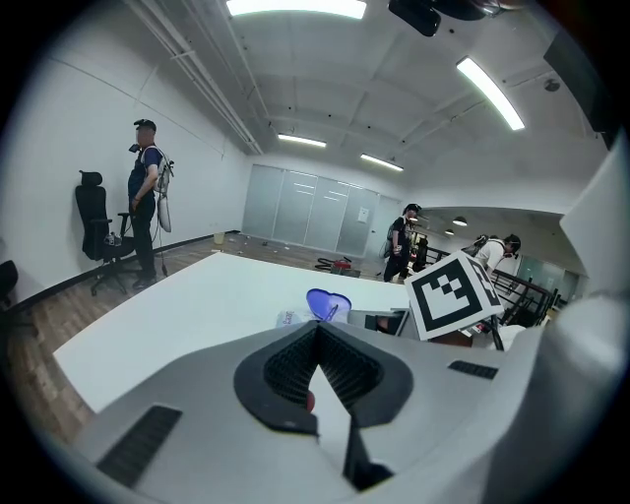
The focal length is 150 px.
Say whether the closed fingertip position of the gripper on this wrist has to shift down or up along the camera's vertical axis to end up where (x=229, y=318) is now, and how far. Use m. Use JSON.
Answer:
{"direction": "down", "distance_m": 0.076}

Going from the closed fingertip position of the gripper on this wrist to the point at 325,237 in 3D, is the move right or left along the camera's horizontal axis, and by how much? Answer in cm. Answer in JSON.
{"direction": "right", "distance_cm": 30.8}

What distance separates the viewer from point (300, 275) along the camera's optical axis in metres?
0.527

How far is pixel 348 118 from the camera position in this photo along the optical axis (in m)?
2.932

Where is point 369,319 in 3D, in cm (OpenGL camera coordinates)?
(7.3, -9.2, -18.4)

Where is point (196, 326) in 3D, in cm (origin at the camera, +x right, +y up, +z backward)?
(-20.6, -13.0, -20.1)

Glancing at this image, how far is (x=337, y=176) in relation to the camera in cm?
441.9

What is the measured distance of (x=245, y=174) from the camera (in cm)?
417.7

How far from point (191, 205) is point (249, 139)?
2274mm

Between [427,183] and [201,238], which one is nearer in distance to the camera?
[201,238]

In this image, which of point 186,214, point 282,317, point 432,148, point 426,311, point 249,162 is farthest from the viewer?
point 249,162

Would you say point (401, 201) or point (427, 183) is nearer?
point (427, 183)

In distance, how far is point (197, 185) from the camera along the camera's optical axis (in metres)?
2.406

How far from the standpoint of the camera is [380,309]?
1.332ft

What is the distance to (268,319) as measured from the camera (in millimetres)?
278

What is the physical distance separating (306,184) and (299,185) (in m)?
0.218

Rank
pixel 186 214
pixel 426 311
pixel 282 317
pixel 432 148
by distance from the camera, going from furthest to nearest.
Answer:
pixel 432 148 → pixel 186 214 → pixel 282 317 → pixel 426 311

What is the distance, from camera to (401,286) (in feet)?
2.097

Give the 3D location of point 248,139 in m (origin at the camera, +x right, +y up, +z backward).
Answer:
(-1.729, 2.897, -3.121)

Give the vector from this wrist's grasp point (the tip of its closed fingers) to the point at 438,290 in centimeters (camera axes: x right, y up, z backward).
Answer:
(10.2, 1.8, 0.1)

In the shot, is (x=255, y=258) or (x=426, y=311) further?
(x=255, y=258)

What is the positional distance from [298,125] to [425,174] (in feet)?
13.152

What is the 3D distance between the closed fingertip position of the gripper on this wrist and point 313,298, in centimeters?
21.2

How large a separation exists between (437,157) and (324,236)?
164.76 inches

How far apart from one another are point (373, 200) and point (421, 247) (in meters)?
2.296

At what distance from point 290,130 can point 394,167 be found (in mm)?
3175

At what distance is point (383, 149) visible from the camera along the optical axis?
3726 mm
